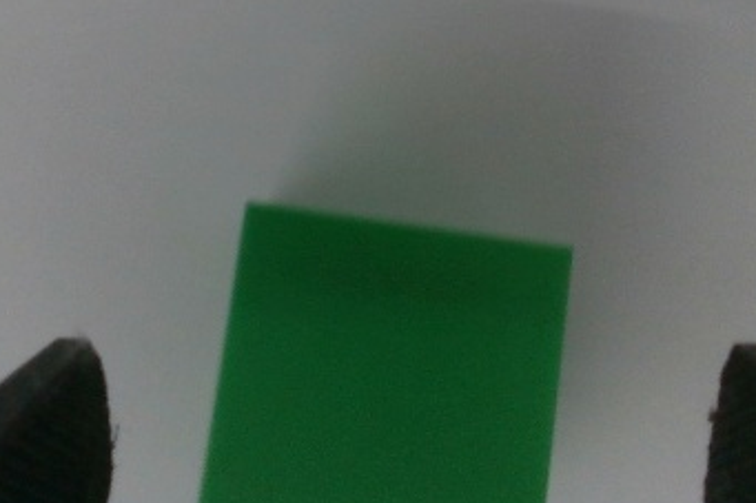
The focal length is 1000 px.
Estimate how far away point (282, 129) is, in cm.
18.9
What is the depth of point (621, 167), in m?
0.194
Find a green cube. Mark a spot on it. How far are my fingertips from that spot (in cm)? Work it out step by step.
Where the fingertips would meet: at (411, 411), depth ~ 11.9 cm
Green cube: at (382, 444), depth ~ 14.0 cm
Ahead = object depth - fingertip depth = 14.0 - 11.9 = 2.1 cm
Right of the fingertips ~ -0.3 cm
Down from the fingertips ~ 1.0 cm
Distance = sqrt(ahead**2 + right**2 + down**2) = sqrt(2.1**2 + (-0.3)**2 + 1.0**2) = 2.3 cm
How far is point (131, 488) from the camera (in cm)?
18.4
